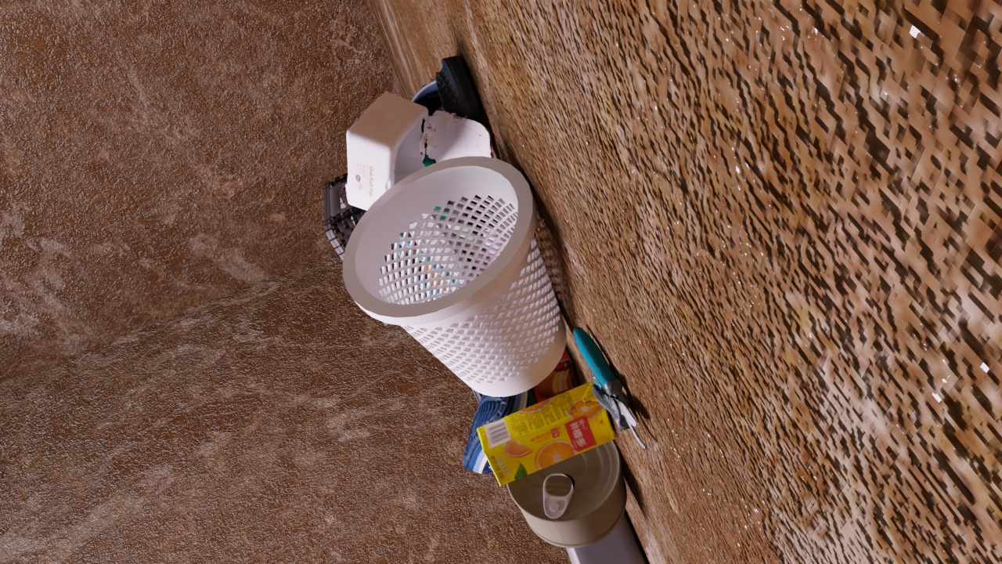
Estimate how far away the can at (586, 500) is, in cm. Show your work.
Edges: (513, 501), (620, 458)
Physical span ≈ 12.9 cm
Apparent span = √((620 − 513)² + (501 − 458)²) = 115 px
Focal length ≈ 720 px
Depth = focal length × physical span ÷ apparent span = 720 × 12.9 ÷ 115 = 80.8 cm
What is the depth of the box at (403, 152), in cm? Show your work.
Edges: (346, 193), (488, 132)
Physical span ≈ 17.0 cm
Apparent span = √((488 − 346)² + (193 − 132)²) = 155 px
Depth = focal length × physical span ÷ apparent span = 720 × 17.0 ÷ 155 = 79.0 cm
